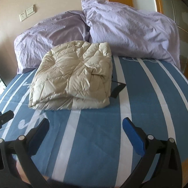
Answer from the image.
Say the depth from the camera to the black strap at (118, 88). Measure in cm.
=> About 28.8 centimeters.
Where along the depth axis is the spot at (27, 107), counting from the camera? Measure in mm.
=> About 262 millimeters.
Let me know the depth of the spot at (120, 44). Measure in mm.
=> About 380 millimeters.
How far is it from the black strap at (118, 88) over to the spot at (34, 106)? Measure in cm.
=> About 28.2 centimeters.
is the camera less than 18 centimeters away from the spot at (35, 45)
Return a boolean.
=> False
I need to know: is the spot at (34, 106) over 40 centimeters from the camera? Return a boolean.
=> False
